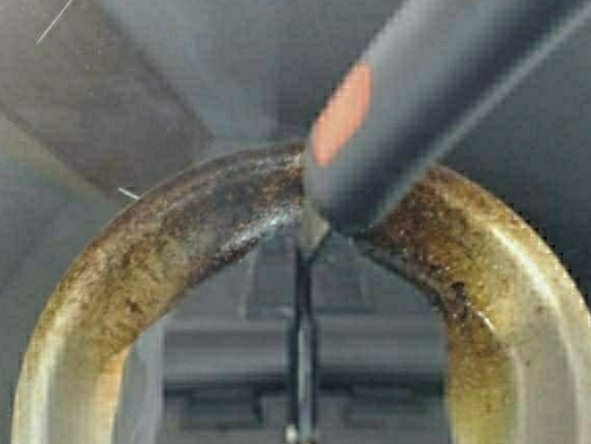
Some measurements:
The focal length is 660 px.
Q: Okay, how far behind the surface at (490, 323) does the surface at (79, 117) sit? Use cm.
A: 14.9
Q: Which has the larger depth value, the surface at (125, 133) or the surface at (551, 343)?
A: surface at (125, 133)
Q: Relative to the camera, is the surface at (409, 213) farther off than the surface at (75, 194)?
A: nope
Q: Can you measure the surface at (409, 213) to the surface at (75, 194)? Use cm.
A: 18.9
